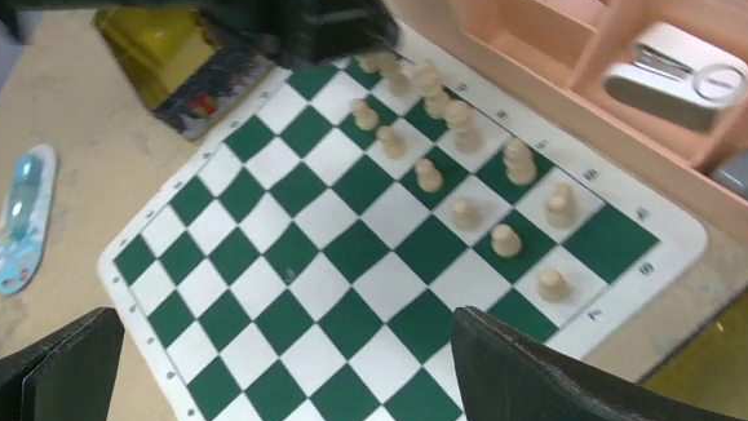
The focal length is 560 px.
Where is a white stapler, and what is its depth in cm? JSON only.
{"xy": [681, 80], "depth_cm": 28.4}
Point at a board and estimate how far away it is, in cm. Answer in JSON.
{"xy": [290, 271], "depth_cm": 41.9}
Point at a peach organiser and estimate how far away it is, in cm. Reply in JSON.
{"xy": [544, 39], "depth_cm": 35.2}
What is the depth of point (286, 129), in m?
0.46
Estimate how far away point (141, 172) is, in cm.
52.9
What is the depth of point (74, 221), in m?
0.55
